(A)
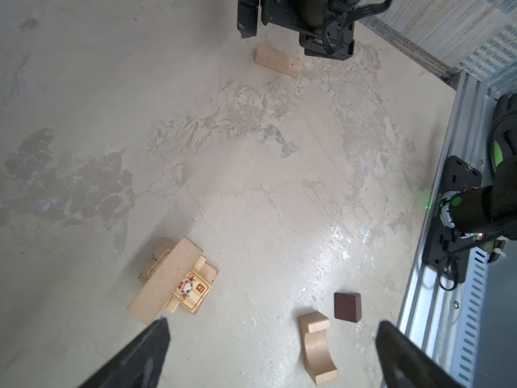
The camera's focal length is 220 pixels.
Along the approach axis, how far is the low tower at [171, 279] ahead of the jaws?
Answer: About 8.9 centimeters.
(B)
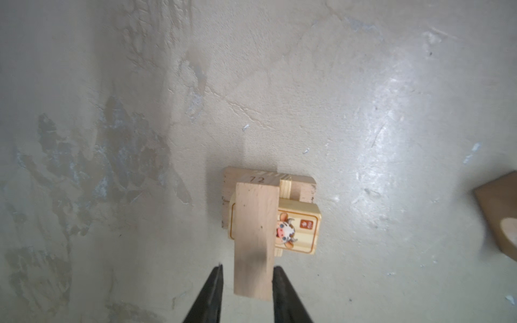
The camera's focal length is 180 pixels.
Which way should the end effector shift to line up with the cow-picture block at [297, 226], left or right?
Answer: Right.
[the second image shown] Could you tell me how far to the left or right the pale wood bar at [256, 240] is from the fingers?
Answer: Right by 0.6 centimeters.
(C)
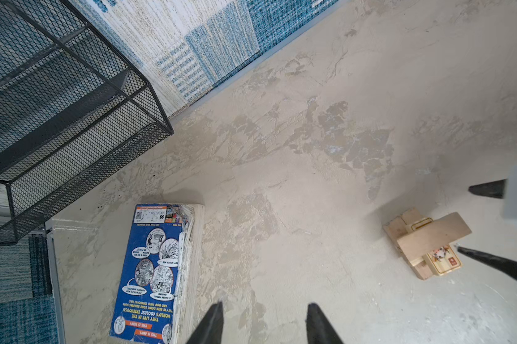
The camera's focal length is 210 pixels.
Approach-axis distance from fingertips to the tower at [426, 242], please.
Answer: About 11.7 centimeters.
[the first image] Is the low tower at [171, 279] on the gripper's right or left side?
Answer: Left.
